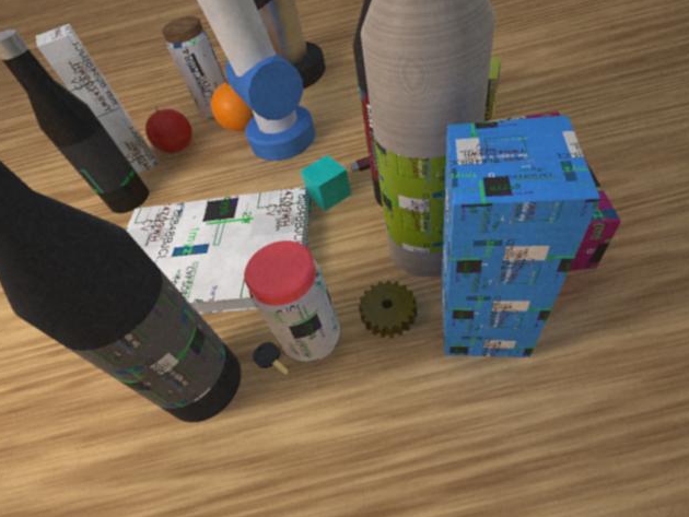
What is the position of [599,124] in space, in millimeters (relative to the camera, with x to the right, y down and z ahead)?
(331, -174, 527)

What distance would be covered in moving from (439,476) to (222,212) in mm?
373

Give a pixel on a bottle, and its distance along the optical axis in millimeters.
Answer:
(73, 128), 477 millimeters

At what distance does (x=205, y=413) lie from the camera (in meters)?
0.360

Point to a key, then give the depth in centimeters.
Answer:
(268,356), 39.5 centimeters

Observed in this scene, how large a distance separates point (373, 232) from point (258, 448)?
0.842ft

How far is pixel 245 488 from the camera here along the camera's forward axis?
0.329 metres

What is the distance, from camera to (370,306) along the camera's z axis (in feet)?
1.295

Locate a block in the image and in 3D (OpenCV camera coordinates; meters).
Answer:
[326,181], at (-0.022, -0.091, 0.483)

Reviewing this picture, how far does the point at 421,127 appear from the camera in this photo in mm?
286

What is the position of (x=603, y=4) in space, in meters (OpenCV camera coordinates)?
(0.455, -0.446, 0.717)

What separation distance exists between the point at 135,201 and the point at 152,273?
1.180ft

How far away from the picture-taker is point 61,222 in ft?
0.716

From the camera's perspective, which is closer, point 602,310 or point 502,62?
point 602,310

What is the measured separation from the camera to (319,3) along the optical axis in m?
0.938

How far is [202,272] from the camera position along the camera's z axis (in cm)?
45.0

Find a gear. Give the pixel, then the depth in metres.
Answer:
(381, 310), 0.390 metres

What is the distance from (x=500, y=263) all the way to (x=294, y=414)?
8.70 inches

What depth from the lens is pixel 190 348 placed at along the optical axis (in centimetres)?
30.8

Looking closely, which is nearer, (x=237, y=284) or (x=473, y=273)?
(x=473, y=273)

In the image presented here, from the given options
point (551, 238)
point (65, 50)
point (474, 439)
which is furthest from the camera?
point (65, 50)
